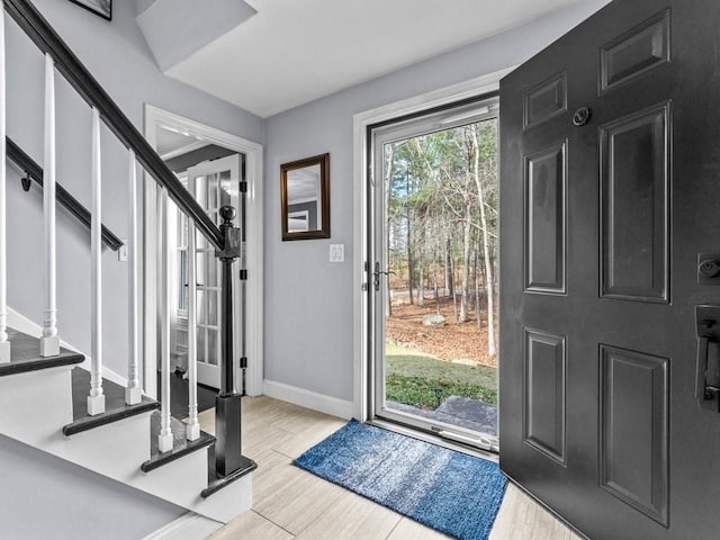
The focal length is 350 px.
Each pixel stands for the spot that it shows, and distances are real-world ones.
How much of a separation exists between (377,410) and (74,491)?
172 centimetres

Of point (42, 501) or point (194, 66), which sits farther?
point (194, 66)

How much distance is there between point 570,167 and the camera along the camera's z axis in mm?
1438

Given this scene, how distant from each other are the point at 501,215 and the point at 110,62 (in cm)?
238

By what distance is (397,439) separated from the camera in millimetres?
2189

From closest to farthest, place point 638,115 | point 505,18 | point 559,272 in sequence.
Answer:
point 638,115 → point 559,272 → point 505,18

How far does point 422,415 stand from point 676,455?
1.41 m

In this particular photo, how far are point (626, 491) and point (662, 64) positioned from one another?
1454 mm

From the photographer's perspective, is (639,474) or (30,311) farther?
(30,311)

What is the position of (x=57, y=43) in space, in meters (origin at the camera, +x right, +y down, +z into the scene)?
(-0.85, -0.64, 1.00)

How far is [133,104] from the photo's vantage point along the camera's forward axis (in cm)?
218

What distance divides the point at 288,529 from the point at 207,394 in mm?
1890

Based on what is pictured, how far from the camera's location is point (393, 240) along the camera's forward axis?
244 cm

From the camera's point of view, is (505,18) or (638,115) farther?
(505,18)

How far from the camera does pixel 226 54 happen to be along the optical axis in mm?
2127

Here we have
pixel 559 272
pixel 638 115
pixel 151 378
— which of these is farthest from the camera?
pixel 151 378

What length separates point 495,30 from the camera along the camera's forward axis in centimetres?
191

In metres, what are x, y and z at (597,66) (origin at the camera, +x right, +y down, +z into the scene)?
(0.90, -0.77, 1.34)

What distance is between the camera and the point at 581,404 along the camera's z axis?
1.41 meters

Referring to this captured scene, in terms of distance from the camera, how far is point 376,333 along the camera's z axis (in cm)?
248

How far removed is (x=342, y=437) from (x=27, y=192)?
84.0 inches

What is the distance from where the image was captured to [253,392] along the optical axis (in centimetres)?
295

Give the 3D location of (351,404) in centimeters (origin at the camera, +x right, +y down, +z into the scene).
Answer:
(-6, 94, 249)
